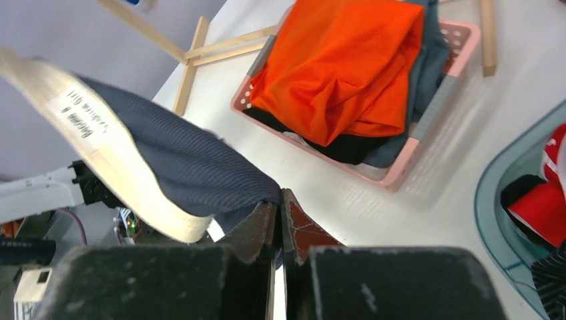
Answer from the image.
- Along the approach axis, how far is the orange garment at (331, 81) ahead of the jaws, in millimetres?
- 226 mm
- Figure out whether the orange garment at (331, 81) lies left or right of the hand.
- right
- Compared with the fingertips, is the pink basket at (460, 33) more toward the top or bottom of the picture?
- top
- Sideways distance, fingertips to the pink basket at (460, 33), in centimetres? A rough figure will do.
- right: 21 cm
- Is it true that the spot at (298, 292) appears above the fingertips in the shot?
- no
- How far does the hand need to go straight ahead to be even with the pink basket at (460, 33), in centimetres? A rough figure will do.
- 24 cm
